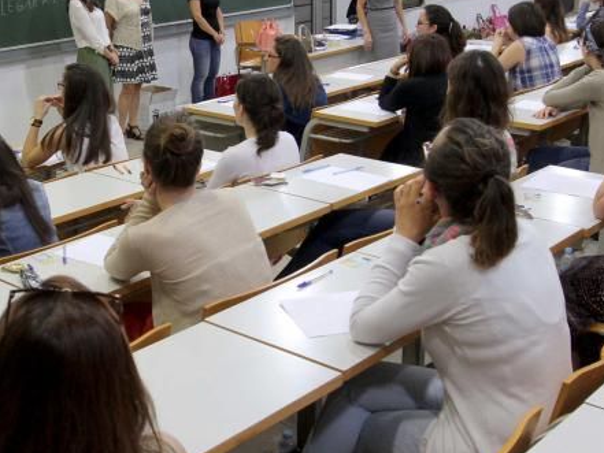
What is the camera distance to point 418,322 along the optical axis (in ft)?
8.29

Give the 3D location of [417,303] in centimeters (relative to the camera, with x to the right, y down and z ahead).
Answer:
(29, 20, 249)

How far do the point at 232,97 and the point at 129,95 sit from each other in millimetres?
1478

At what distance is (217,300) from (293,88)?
2355 millimetres

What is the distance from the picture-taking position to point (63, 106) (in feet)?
15.6

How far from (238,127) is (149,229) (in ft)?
10.6

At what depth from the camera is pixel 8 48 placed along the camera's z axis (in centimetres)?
715

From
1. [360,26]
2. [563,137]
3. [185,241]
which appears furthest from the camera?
[360,26]

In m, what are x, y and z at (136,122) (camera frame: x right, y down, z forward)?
(-1.45, -0.91, 8.29)

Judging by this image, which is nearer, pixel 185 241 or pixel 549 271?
pixel 549 271

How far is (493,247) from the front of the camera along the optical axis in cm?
246

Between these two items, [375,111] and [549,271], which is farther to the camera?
[375,111]

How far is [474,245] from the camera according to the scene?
2.48m

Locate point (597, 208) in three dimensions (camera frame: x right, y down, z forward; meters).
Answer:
(1.07, -0.07, 3.64)

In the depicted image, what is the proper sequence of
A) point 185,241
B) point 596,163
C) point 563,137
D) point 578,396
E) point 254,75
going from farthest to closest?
1. point 563,137
2. point 596,163
3. point 254,75
4. point 185,241
5. point 578,396

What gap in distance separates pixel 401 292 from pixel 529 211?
5.07ft

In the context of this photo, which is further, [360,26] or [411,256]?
[360,26]

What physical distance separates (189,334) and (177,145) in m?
0.66

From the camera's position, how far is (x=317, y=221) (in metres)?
4.32

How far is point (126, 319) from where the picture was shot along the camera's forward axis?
350 centimetres

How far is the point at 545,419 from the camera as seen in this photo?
2.46 metres

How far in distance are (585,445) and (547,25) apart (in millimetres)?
5288

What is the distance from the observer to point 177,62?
28.2 feet
